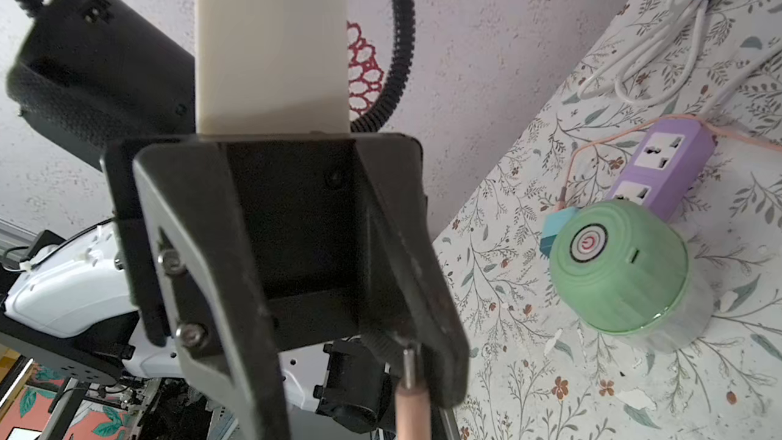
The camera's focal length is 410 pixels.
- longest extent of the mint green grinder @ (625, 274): 126 millimetres.
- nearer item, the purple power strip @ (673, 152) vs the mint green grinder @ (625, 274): The mint green grinder.
